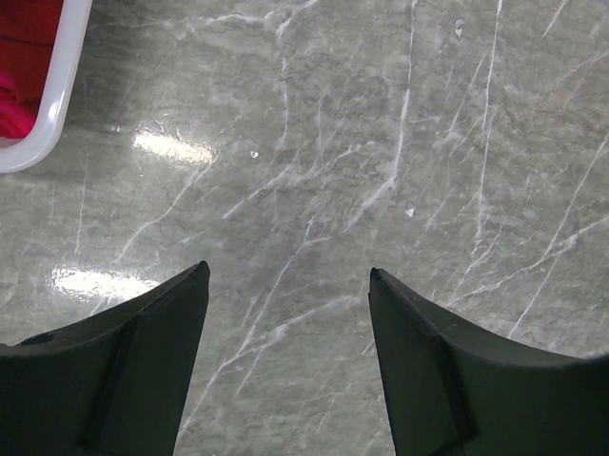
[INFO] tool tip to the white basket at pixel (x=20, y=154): 18.3 centimetres
